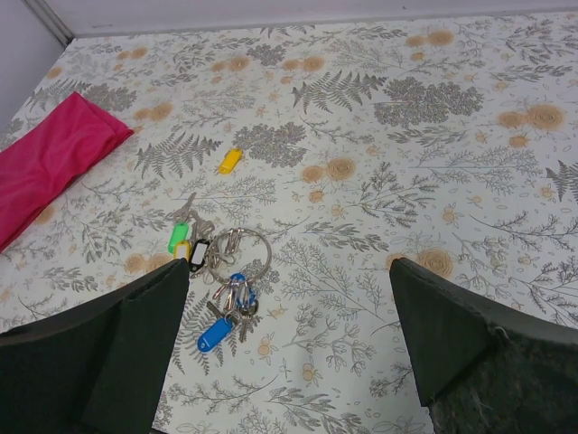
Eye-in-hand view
What's the lateral misalignment of the yellow-tagged key at pixel column 233, row 155 relative to the jaws? Round it. 9 centimetres to the left
Test item: indicate whether the blue tag at pixel column 218, row 332 is located left or right of the gripper. left
